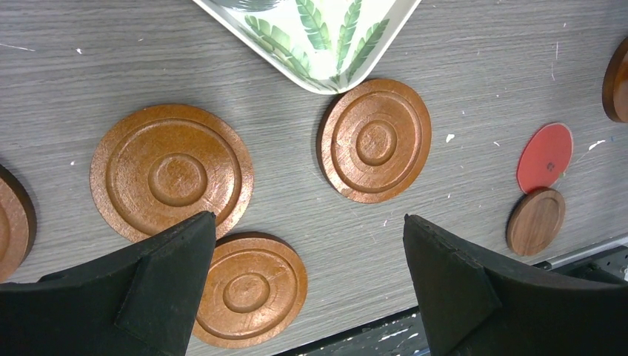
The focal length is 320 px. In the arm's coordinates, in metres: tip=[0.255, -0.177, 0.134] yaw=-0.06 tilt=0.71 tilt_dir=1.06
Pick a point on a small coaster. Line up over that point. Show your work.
Small coaster: pixel (535, 224)
Where the gripper would land: (257, 168)
Error right in the picture: about 0.335 m
Error up in the picture: about -0.093 m
Picture right, in the arm's axes = (cos(yaw), sin(yaw)) = (cos(-0.06), sin(-0.06)) = (0.998, -0.060)
Picture up, in the arm's axes = (-sin(yaw), cos(yaw)) = (0.060, 0.998)
Move = error right * picture right + error up * picture up = 0.335 * (0.998, -0.060) + (-0.093) * (0.060, 0.998) = (0.329, -0.113) m
Target = tip + move = (0.255, -0.177) + (0.329, -0.113) = (0.584, -0.290) m
Distance to move = sqrt(0.329^2 + (-0.113)^2) = 0.348 m
Lined up already (within 0.02 m)? 0.348 >= 0.02, so no
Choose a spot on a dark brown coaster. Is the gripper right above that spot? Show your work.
Dark brown coaster: pixel (255, 285)
Where the gripper would land: (257, 168)
Error right in the picture: about -0.006 m
Error up in the picture: about -0.104 m
Picture right, in the arm's axes = (cos(yaw), sin(yaw)) = (cos(-0.06), sin(-0.06)) = (0.998, -0.060)
Picture up, in the arm's axes = (-sin(yaw), cos(yaw)) = (0.060, 0.998)
Move = error right * picture right + error up * picture up = -0.006 * (0.998, -0.060) + (-0.104) * (0.060, 0.998) = (-0.012, -0.103) m
Target = tip + move = (0.255, -0.177) + (-0.012, -0.103) = (0.243, -0.280) m
Distance to move = sqrt((-0.012)^2 + (-0.103)^2) = 0.104 m
Lined up (within 0.02 m)? 0.104 >= 0.02, so no
